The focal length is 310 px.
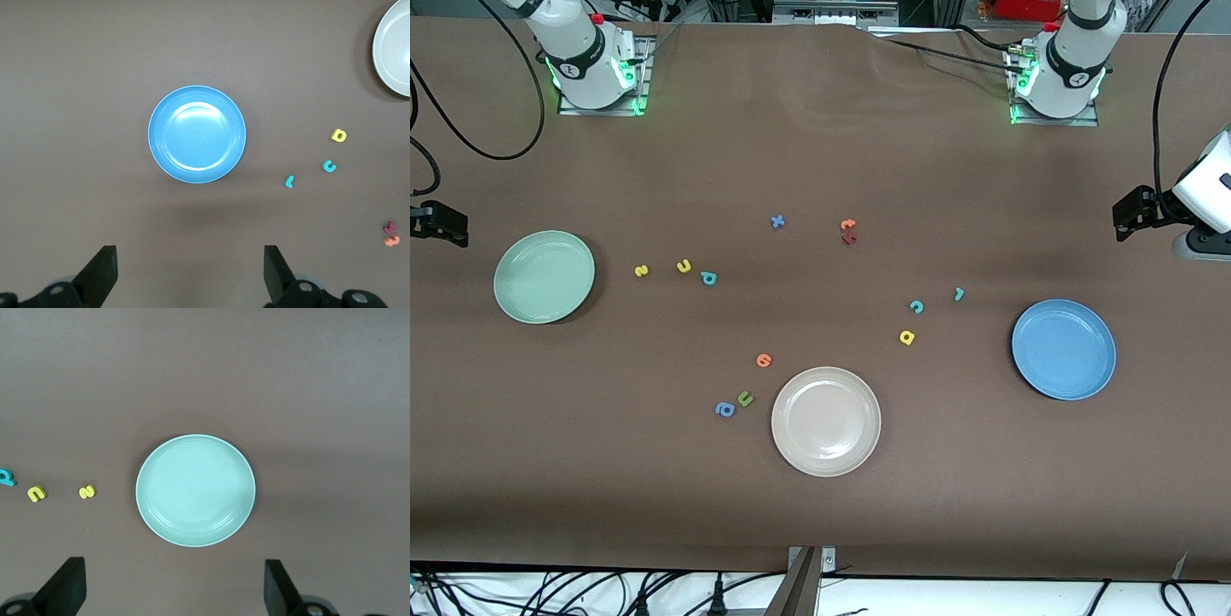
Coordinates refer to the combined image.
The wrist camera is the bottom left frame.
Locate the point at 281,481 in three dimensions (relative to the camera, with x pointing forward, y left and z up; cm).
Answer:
(53.6, -13.5, -3.3)

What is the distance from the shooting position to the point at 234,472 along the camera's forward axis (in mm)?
521

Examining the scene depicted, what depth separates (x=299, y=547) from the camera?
1.885 feet

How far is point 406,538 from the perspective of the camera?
1.916 ft

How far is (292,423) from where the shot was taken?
510 millimetres

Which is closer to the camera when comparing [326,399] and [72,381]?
[72,381]

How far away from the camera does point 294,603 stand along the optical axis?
11.5 cm

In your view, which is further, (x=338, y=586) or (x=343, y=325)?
(x=338, y=586)

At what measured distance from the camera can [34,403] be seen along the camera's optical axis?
0.473 meters

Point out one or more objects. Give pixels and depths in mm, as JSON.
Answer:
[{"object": "green plate", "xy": [194, 489], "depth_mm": 527}]

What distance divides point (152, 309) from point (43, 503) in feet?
1.205

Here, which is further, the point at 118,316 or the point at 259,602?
the point at 259,602

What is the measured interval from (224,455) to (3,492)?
38.2 centimetres

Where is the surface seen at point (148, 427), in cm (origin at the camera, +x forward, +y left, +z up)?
(49.6, 9.3, 5.7)

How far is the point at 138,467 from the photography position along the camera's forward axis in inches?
20.22

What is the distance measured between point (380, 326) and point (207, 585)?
535 mm

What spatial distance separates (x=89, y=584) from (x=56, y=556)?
0.081 meters

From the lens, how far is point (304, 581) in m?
0.596
